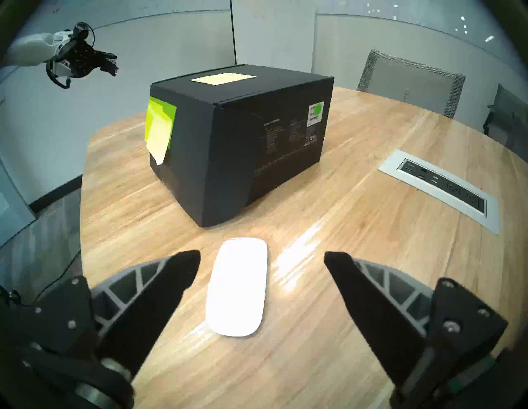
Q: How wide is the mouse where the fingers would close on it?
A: About 60mm.
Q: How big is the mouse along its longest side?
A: About 110mm.
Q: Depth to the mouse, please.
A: About 196mm.
